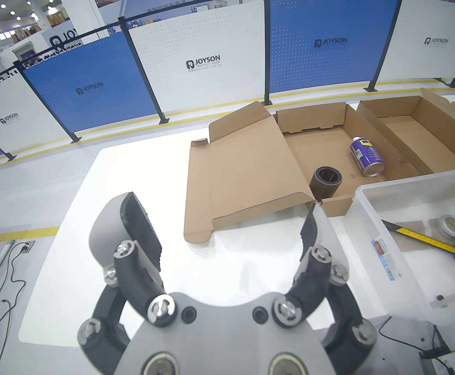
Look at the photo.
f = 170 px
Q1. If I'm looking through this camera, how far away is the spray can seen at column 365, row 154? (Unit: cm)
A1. 37.7

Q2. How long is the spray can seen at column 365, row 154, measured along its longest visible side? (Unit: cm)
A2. 10.7

